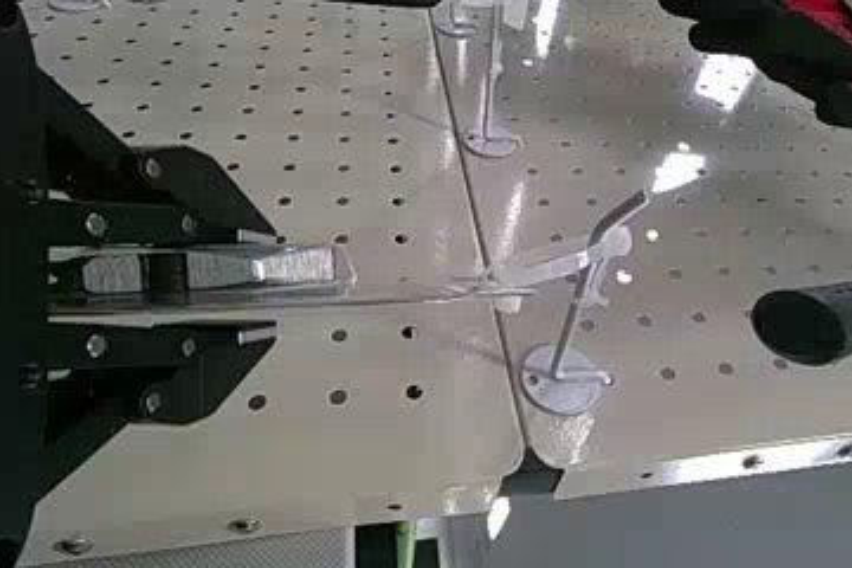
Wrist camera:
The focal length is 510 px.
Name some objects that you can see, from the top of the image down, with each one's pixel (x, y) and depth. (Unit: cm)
1. white metal peg hook: [486, 140], 32.3 cm
2. white metal peg hook: [557, 377], 21.0 cm

